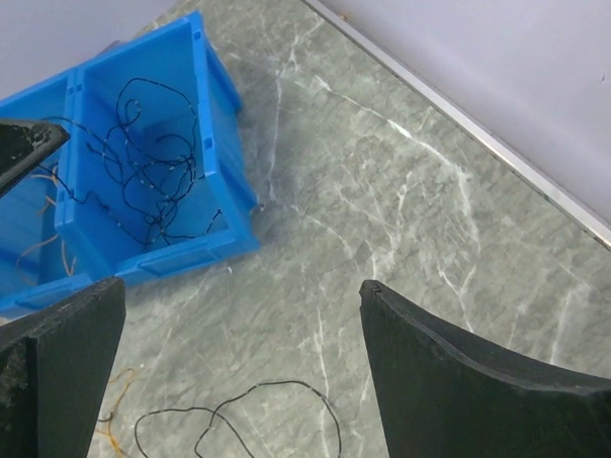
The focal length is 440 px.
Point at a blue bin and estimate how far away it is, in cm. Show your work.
Location: (169, 59)
Opposite edges: (116, 47), (177, 272)
Apparent span = √((177 - 116)² + (272 - 47)²) = 233 px
Actual span ≈ 25.0 cm
Distance = focal length · actual span / apparent span = 440 · 25.0 / 233 = 47.2 cm
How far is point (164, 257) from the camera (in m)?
0.412
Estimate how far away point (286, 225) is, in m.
0.442
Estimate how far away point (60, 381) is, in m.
0.102
